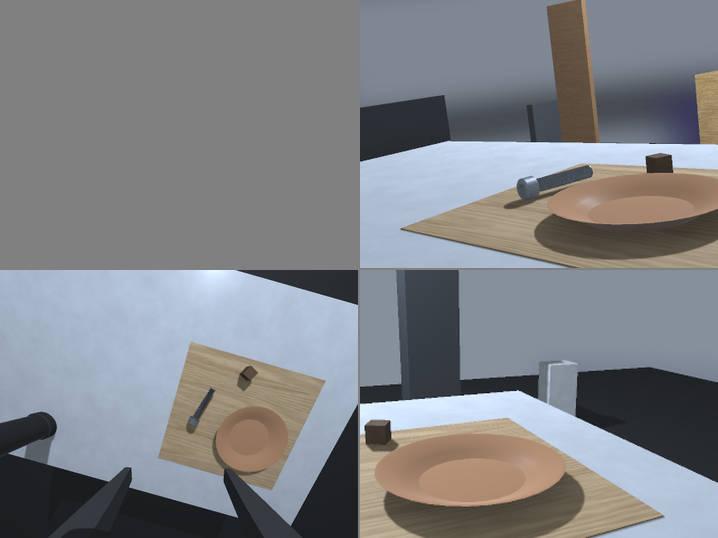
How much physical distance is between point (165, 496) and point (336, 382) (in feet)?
2.10

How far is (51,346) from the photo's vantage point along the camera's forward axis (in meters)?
0.40

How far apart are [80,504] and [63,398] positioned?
1735 mm

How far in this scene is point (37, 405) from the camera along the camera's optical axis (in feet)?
1.43

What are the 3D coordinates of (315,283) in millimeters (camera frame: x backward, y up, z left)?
(-1017, 917, -1040)

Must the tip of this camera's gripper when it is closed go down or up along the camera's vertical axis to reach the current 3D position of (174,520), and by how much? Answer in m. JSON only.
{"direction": "down", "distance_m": 1.243}

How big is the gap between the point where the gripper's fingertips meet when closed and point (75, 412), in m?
0.48

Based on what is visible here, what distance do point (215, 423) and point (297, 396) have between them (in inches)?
9.66

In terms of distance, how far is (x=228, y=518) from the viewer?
1.44m

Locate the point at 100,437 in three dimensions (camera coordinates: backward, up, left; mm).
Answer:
(-447, -113, 263)

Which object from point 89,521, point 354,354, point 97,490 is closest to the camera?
point 89,521

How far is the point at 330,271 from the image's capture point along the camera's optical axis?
1.00 m

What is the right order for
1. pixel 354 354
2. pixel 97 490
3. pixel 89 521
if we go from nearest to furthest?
pixel 89 521
pixel 354 354
pixel 97 490

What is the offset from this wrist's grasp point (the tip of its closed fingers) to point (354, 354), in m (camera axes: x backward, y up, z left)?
(-0.276, 0.181, -0.479)

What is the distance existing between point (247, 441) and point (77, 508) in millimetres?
2051

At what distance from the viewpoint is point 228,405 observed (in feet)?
1.33

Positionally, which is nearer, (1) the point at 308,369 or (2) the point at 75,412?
(1) the point at 308,369

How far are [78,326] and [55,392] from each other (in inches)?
8.54

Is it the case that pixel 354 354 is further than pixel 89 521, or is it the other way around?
pixel 354 354

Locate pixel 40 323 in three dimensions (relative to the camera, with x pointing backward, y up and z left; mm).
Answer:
(-389, 235, 404)

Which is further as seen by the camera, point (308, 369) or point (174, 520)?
point (174, 520)

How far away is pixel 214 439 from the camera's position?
428mm

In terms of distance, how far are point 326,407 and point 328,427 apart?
65 mm

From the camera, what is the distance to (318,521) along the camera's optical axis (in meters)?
1.40

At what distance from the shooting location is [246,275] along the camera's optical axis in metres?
0.34

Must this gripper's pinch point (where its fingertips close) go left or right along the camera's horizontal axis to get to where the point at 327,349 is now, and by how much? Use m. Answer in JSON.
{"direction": "right", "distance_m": 0.407}

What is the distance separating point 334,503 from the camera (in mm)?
1348
